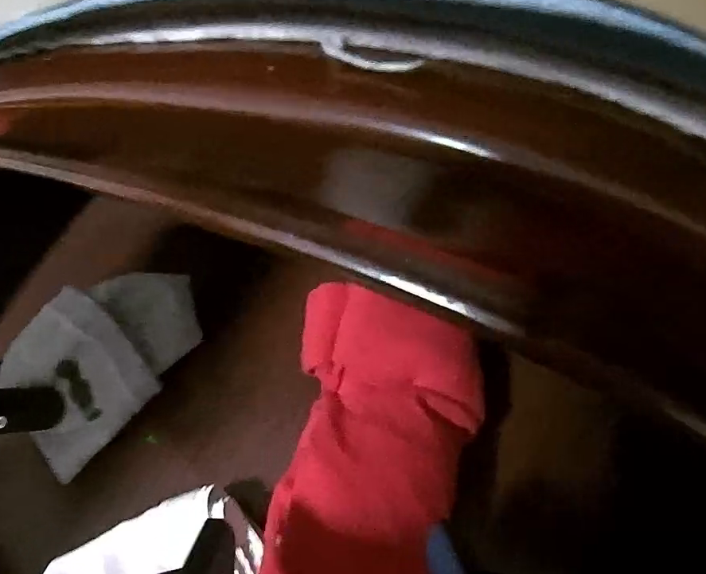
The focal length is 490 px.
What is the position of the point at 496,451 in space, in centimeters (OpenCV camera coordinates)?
(5.2, 5.6, 16.2)

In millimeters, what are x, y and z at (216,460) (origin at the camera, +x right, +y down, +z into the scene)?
(-54, 67, 179)

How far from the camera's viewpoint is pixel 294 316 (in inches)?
8.20

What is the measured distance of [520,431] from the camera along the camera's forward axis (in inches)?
6.47

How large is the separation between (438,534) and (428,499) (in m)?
0.010

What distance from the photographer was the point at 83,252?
257 mm

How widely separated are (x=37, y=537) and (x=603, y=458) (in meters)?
0.242

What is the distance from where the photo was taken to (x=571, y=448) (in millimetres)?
157

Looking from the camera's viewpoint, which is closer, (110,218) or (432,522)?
(432,522)

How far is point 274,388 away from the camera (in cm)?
19.2

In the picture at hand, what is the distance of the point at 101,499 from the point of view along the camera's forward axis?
0.576ft

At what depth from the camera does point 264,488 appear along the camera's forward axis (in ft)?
0.555

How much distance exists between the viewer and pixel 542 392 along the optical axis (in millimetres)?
171

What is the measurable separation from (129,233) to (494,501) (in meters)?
0.230

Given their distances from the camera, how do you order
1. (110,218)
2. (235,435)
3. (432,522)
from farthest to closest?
(110,218) → (235,435) → (432,522)

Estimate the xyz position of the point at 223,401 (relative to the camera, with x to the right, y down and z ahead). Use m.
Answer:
(-0.053, 0.046, 0.193)

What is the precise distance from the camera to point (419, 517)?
0.395ft

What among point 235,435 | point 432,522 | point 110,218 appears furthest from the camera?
point 110,218

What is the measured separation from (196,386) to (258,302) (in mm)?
46

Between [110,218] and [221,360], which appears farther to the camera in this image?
[110,218]

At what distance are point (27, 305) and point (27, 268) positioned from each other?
30 mm

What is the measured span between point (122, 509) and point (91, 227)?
0.173m
